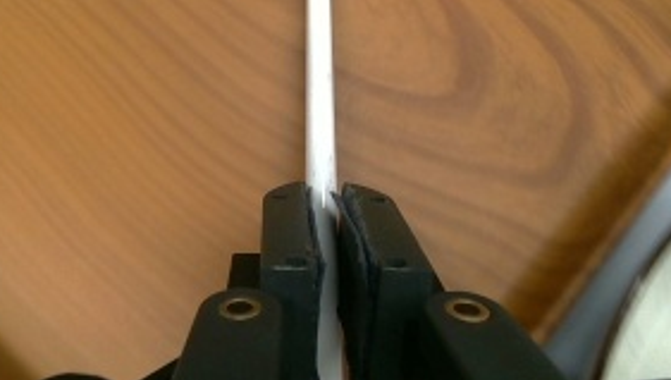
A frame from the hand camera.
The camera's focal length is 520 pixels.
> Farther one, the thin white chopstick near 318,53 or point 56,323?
The thin white chopstick near 318,53
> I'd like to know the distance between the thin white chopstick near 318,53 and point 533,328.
Roughly 80 millimeters
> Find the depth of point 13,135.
Roughly 118 millimeters
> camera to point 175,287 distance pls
Roughly 113 millimeters
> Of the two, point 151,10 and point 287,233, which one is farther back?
Point 151,10
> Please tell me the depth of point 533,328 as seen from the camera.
Roughly 113 millimeters
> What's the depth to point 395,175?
Roughly 127 millimeters
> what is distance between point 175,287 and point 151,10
Roughly 71 millimeters
